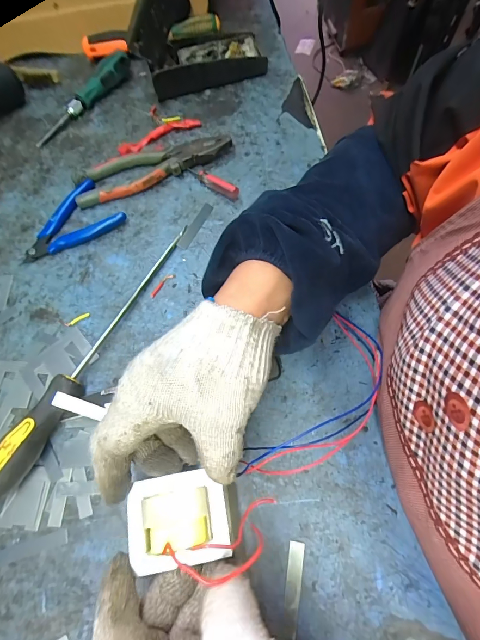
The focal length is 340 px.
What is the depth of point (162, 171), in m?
0.40
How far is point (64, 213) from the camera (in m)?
0.38
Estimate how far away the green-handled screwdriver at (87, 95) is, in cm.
47.1
